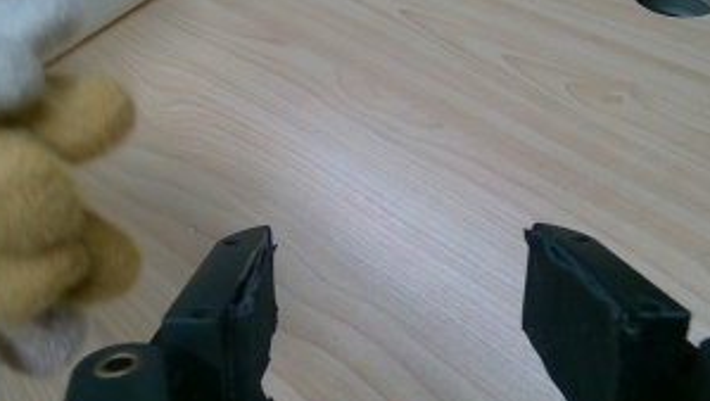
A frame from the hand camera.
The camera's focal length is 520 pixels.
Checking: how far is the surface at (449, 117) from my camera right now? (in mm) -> ~266mm
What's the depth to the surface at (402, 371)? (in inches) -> ~7.5in
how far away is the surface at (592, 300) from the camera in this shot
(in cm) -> ~7.5cm
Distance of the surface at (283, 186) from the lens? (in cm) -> ~25.5cm
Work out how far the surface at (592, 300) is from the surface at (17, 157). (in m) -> ~0.105m
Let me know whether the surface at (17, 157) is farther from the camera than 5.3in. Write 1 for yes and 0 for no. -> 0
